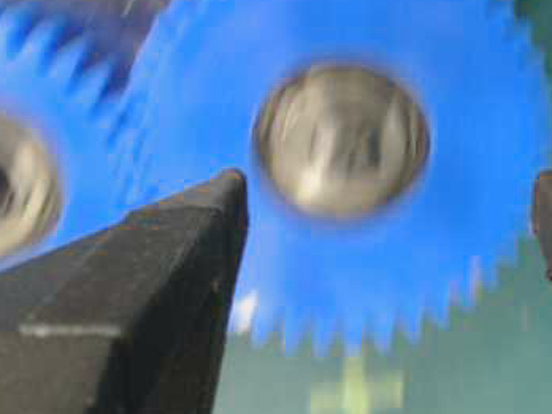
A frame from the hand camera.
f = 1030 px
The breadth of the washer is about 3.2 cm.
